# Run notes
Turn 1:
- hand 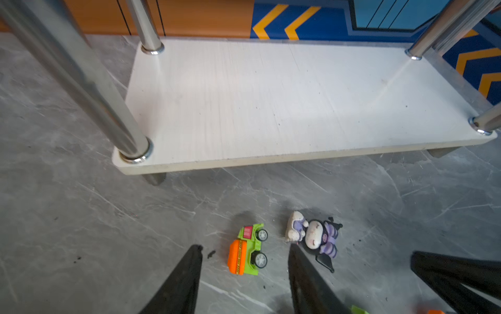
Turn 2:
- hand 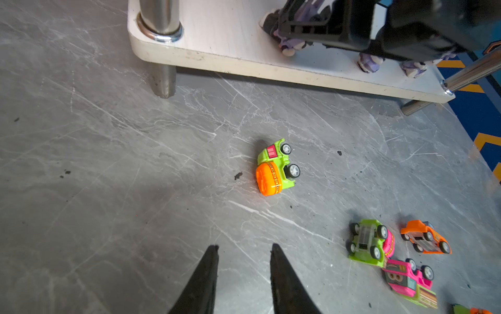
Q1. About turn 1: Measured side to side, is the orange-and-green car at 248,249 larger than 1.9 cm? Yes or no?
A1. yes

